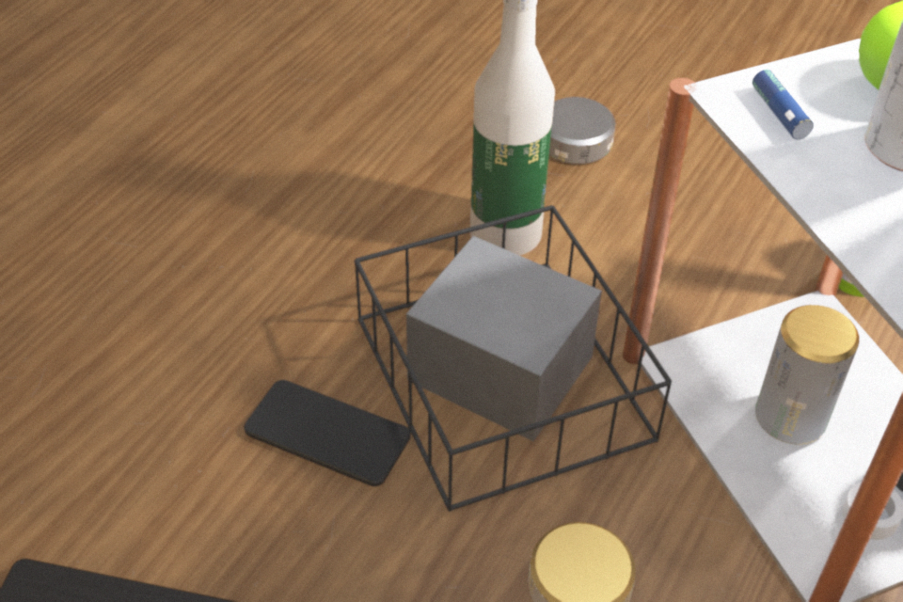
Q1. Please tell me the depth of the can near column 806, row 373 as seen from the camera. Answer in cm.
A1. approximately 103.8 centimetres

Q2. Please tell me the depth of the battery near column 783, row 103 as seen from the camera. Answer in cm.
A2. approximately 91.3 centimetres

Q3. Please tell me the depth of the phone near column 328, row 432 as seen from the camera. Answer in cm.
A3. approximately 111.2 centimetres

